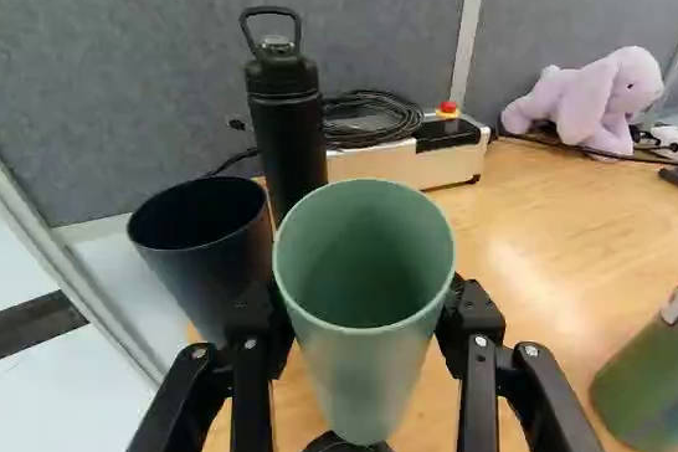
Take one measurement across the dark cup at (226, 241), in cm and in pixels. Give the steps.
True size ≈ 8.1 cm
Endpoints: (167, 286), (268, 209)
Size in pixels = √((268 − 167)² + (286 − 209)²) = 127 px
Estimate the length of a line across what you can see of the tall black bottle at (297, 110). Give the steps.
True size ≈ 6.9 cm
Endpoints: (252, 118), (322, 107)
Size in pixels = √((322 − 252)² + (118 − 107)²) = 71 px
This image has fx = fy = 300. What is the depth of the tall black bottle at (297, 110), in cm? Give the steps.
Distance = focal length × true size / size in pixels = 300 × 6.9 / 71 = 29.2 cm
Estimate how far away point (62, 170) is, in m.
0.488
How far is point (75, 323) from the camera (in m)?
1.096
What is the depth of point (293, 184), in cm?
32.3
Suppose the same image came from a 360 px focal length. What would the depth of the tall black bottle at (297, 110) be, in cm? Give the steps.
Distance = focal length × true size / size in pixels = 360 × 6.9 / 71 = 35.0 cm
